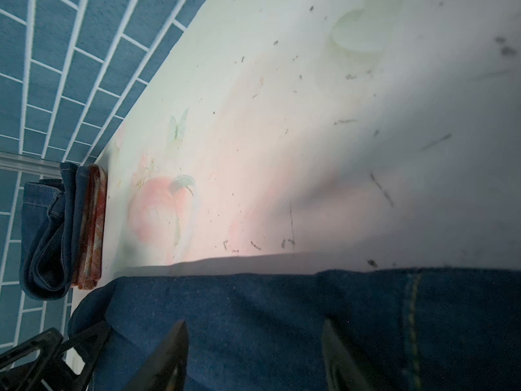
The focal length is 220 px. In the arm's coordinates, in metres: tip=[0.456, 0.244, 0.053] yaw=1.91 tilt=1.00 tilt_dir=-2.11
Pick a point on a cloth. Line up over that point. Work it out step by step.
Cloth: pixel (273, 305)
Where the gripper would land: (287, 318)
Error right in the picture ≈ -0.010 m
Error up in the picture ≈ 0.005 m
Picture right, in the arm's axes = (cos(yaw), sin(yaw)) = (cos(1.91), sin(1.91)) = (-0.333, 0.943)
Picture up, in the arm's axes = (-sin(yaw), cos(yaw)) = (-0.943, -0.333)
Move = error right × picture right + error up × picture up = -0.010 × (-0.333, 0.943) + 0.005 × (-0.943, -0.333) = (-0.001, -0.011) m
Target = tip + move = (0.456, 0.244) + (-0.001, -0.011) = (0.455, 0.233) m
Length of the move = √((-0.001)² + (-0.011)²) = 0.011 m
Lined up to begin with (within 0.02 m)? 0.011 < 0.02, so yes
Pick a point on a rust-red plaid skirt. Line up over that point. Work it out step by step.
Rust-red plaid skirt: pixel (91, 230)
Where the gripper would land: (287, 318)
Error right in the picture ≈ -0.414 m
Error up in the picture ≈ 0.079 m
Picture right, in the arm's axes = (cos(yaw), sin(yaw)) = (cos(1.91), sin(1.91)) = (-0.333, 0.943)
Picture up, in the arm's axes = (-sin(yaw), cos(yaw)) = (-0.943, -0.333)
Move = error right × picture right + error up × picture up = -0.414 × (-0.333, 0.943) + 0.079 × (-0.943, -0.333) = (0.063, -0.417) m
Target = tip + move = (0.456, 0.244) + (0.063, -0.417) = (0.519, -0.173) m
Length of the move = √(0.063² + (-0.417)²) = 0.422 m
Lined up to begin with (within 0.02 m)? 0.422 ≥ 0.02, so no
